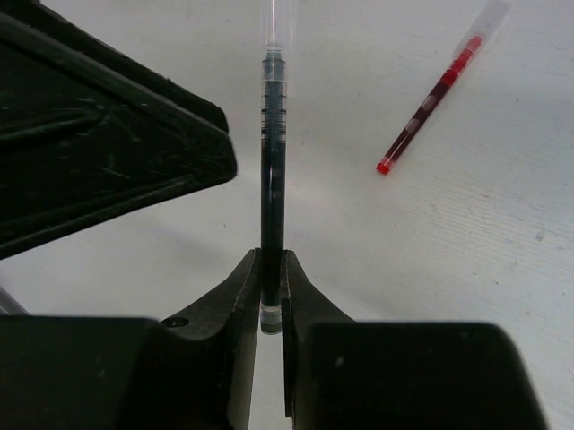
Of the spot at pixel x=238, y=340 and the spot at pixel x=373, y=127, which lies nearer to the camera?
the spot at pixel x=238, y=340
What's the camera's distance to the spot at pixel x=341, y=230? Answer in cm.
around 27.2 cm
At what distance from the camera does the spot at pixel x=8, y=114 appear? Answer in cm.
around 7.8 cm
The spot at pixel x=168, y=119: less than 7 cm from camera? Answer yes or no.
no
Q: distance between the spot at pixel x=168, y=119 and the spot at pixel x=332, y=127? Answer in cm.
around 21.5 cm
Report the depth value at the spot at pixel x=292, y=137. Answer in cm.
around 29.8 cm
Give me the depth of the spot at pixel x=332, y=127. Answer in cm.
around 28.4 cm
